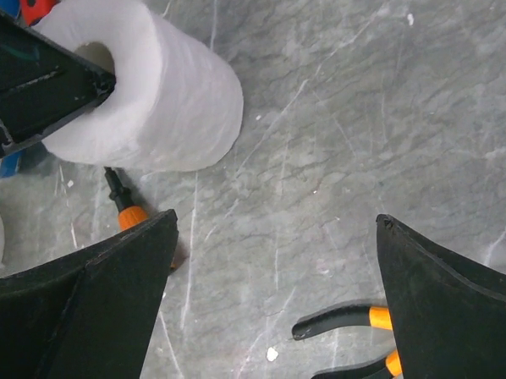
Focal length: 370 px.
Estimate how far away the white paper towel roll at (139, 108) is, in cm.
21.0
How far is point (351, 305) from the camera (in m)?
0.257
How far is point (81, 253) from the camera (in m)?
0.100
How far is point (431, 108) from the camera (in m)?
0.247
